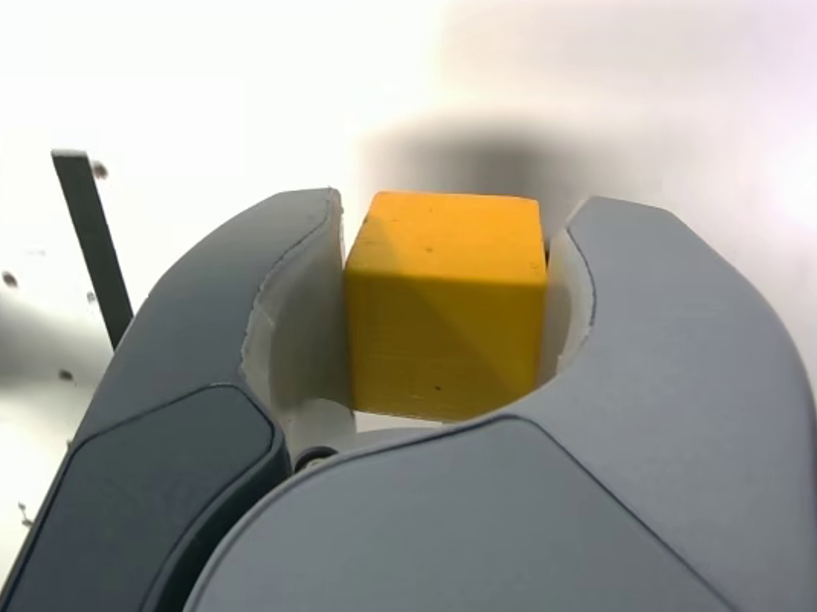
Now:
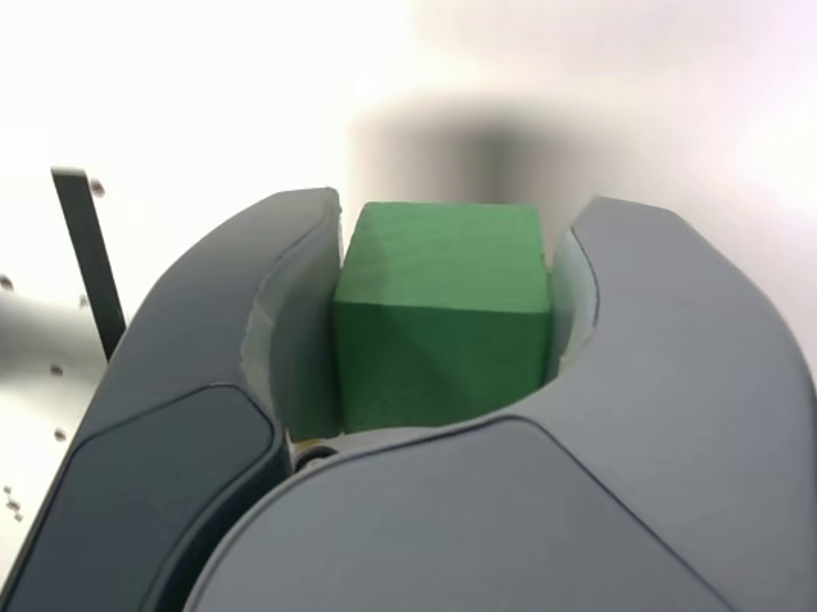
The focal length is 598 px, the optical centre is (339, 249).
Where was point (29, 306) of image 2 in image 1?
[35, 305]
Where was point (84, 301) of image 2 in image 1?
[91, 296]
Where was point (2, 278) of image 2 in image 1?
[6, 275]
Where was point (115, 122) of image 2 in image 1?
[115, 95]
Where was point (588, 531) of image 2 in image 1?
on the gripper
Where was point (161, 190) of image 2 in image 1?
[166, 168]
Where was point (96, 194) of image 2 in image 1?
[99, 177]
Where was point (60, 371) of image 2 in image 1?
[69, 376]
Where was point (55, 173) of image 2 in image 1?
[56, 155]
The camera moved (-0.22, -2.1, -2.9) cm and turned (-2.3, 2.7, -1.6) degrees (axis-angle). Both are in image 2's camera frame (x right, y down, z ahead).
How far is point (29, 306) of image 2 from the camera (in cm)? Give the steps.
In image 1: (35, 305)
Lens distortion: small
Without the rotation = (35, 305) rotated by (2.3, -2.7, 1.6) degrees = (-2, 273)
Shift in y = 273 - 306 = -33 px
Pixels from centre = 273 - 249 = 24 px
Depth = (focal length × move down - pixels from centre × move ahead) / shift = (598 × (-2.1) - 24 × (-2.9)) / (-33) = (-1255.8 - (-69.6)) / (-33) = -1186.2 / (-33) = 35.9 cm
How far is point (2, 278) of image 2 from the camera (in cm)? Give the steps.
In image 1: (6, 275)
Lens distortion: small
Without the rotation = (6, 275) rotated by (2.3, -2.7, 1.6) degrees = (-32, 241)
Shift in y = 241 - 278 = -37 px
Pixels from centre = 241 - 249 = -8 px
Depth = (focal length × move down - pixels from centre × move ahead) / shift = (598 × (-2.1) - (-8) × (-2.9)) / (-37) = (-1255.8 - 23.2) / (-37) = -1279 / (-37) = 34.6 cm
